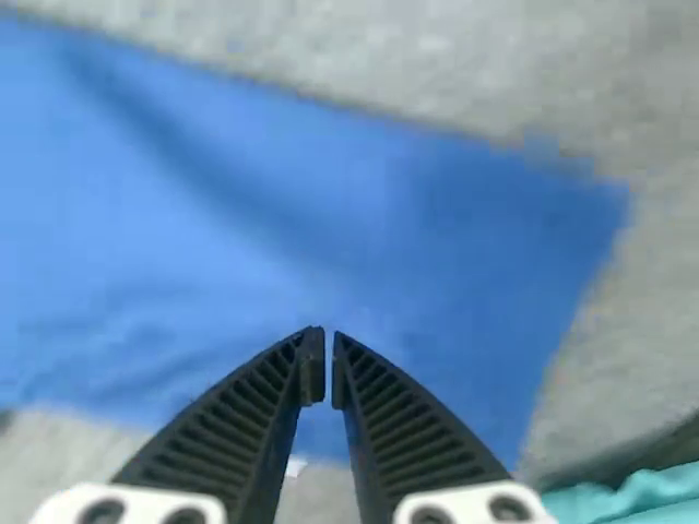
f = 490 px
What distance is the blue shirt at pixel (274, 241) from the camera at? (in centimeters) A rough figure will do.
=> around 18 cm
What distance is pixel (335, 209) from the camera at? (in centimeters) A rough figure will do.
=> around 18 cm
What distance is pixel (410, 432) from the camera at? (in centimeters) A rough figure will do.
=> around 10 cm
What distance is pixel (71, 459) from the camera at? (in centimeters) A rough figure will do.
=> around 21 cm
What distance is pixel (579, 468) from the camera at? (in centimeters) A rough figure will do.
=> around 22 cm
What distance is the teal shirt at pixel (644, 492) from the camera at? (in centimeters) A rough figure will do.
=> around 19 cm
